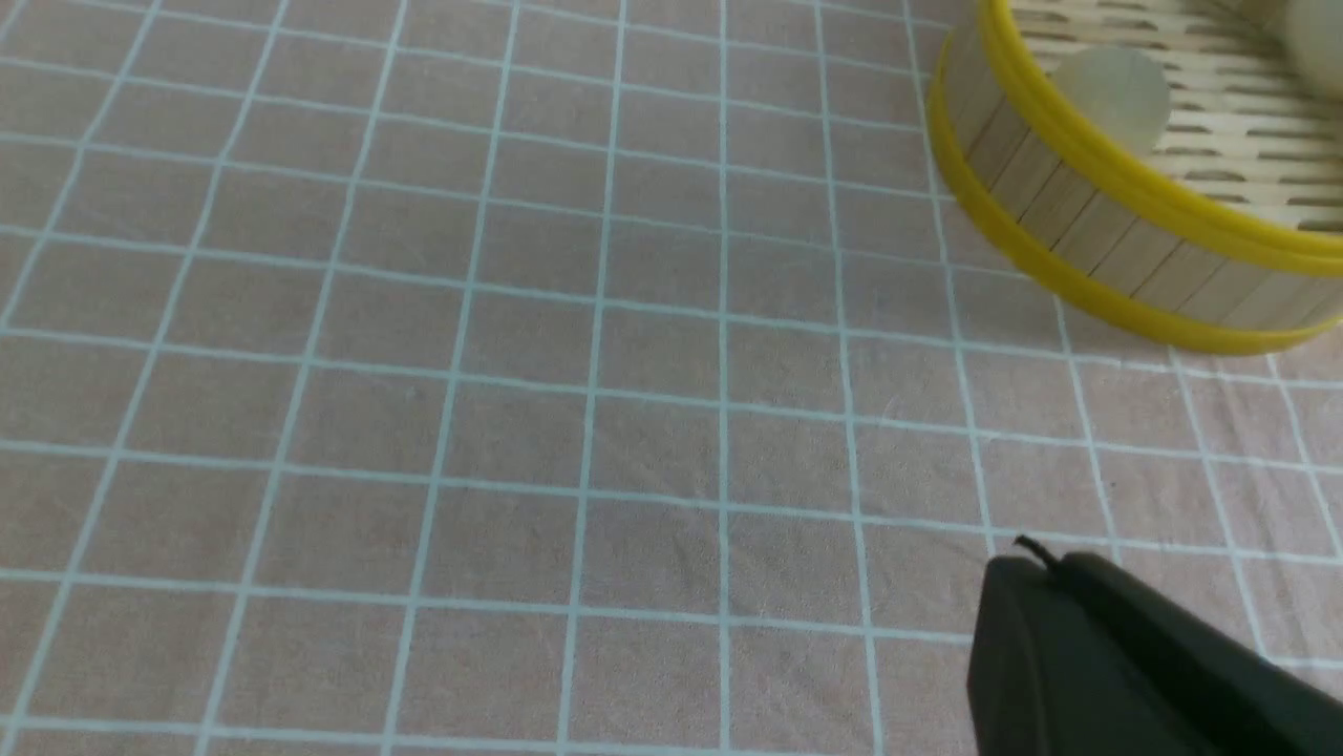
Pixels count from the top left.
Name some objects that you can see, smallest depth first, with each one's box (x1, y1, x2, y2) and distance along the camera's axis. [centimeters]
1. yellow woven basket: [929, 0, 1343, 354]; 34.5 cm
2. white round object: [1051, 46, 1172, 155]; 37.4 cm

